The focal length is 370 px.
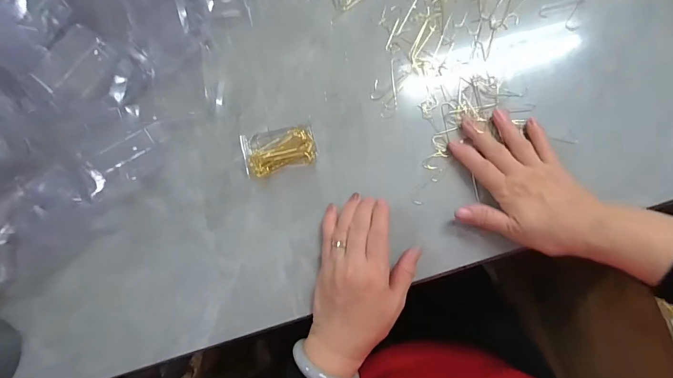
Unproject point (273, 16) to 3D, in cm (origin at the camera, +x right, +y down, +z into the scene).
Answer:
(-7.6, -20.8, 45.1)

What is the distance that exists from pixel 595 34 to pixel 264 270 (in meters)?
0.464

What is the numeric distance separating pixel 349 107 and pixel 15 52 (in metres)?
0.321

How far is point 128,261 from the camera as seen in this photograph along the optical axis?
39.6 cm

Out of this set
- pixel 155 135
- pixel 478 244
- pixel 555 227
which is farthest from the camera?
pixel 155 135

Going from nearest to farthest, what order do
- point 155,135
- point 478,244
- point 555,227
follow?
point 555,227
point 478,244
point 155,135

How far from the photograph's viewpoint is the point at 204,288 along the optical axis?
1.260 ft

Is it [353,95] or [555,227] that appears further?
[353,95]

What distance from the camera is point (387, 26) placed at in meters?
0.441

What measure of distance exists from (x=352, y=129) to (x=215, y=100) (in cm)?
16.0

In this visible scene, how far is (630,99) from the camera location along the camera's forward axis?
16.76 inches

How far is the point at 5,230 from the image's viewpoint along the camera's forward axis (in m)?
0.374

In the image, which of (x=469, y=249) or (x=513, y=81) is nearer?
(x=469, y=249)

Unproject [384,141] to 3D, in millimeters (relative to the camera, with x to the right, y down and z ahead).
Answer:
(53, -52, 412)

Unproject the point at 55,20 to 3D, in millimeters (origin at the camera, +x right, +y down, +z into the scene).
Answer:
(-265, -159, 351)

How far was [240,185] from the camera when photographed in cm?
40.7

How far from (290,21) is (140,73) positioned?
0.589 feet

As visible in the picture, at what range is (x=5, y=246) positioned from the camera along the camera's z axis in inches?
14.96

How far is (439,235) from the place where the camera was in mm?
389

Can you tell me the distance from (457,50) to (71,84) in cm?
41.5

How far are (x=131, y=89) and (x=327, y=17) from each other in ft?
0.780

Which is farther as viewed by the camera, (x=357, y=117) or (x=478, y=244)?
(x=357, y=117)

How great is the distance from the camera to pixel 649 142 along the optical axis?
0.411m
